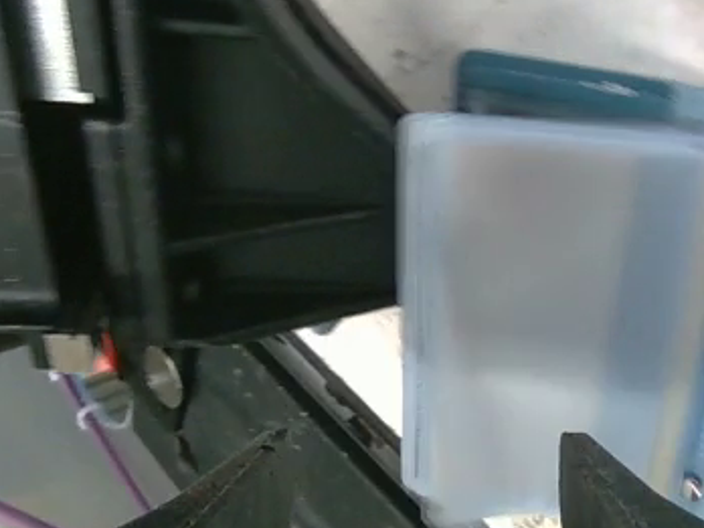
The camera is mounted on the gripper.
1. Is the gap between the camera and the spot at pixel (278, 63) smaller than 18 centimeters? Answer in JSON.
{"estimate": true}
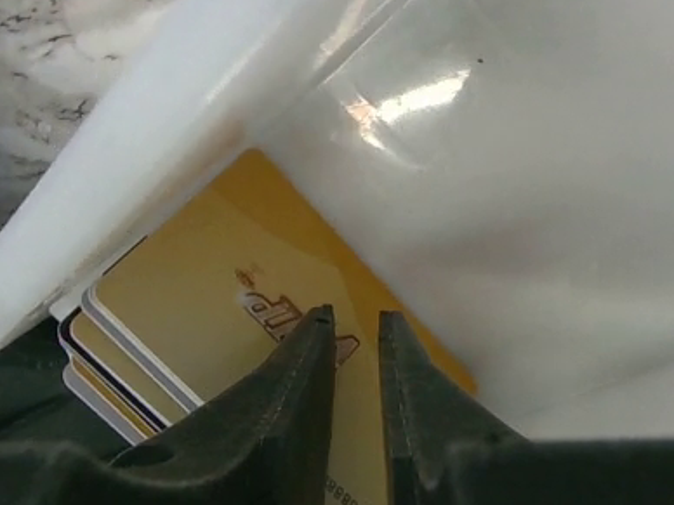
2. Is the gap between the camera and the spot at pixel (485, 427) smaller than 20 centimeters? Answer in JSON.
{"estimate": true}
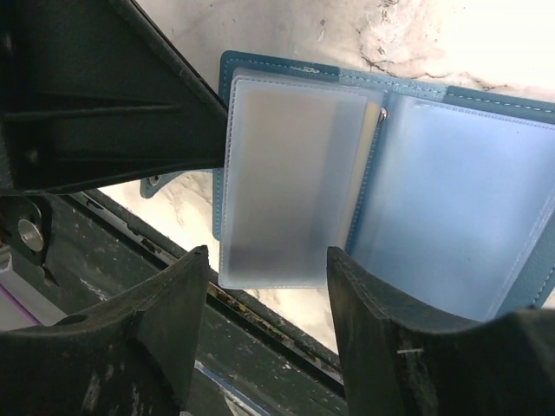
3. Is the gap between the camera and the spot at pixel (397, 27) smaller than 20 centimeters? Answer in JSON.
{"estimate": true}
